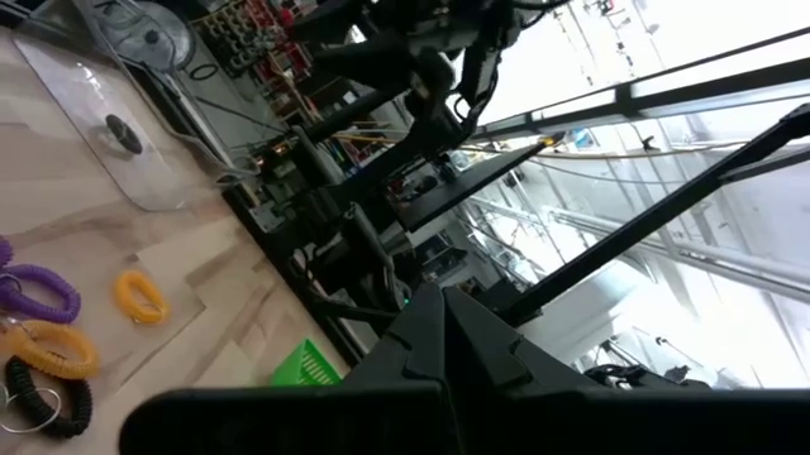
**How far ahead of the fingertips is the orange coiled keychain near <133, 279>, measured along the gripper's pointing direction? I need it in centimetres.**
20.6 cm along the approach axis.

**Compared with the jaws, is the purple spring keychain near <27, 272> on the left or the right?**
It's left for the purple spring keychain near <27, 272>.

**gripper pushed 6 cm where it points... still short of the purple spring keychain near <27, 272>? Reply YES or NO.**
YES

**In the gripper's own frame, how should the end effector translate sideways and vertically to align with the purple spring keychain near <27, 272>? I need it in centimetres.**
Go 24.8 cm left and 5.5 cm down.

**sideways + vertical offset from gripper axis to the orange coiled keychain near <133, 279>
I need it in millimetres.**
Move 239 mm left and 98 mm down.

